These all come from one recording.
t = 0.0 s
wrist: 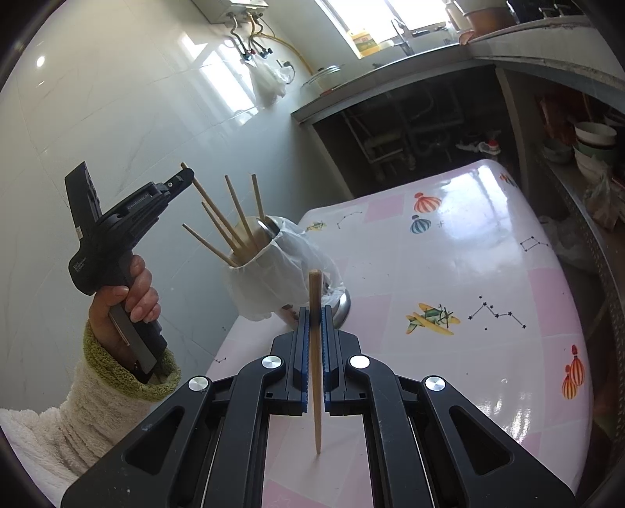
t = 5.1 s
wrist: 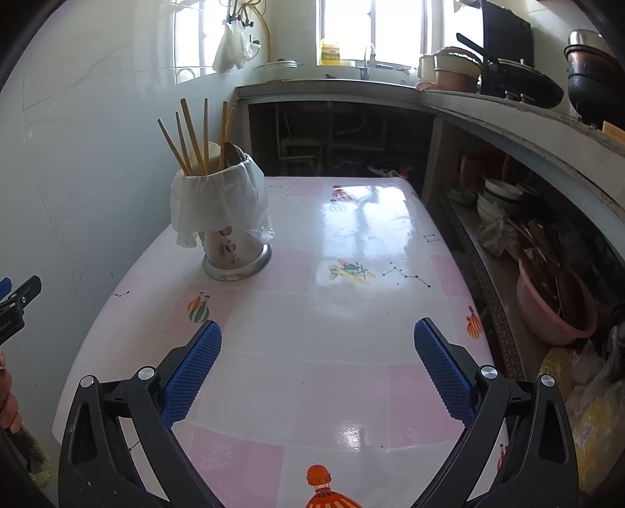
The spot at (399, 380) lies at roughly 227 mm from the camera.
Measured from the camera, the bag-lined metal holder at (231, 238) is 315 mm away.
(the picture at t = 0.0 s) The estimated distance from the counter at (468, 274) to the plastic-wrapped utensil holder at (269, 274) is 263 mm.
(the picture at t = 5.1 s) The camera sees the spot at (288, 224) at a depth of 466 mm.
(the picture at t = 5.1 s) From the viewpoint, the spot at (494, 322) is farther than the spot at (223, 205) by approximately 182 mm.
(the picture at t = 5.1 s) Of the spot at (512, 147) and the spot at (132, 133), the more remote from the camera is the spot at (132, 133).
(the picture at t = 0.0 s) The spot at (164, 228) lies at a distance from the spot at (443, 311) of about 717 mm.
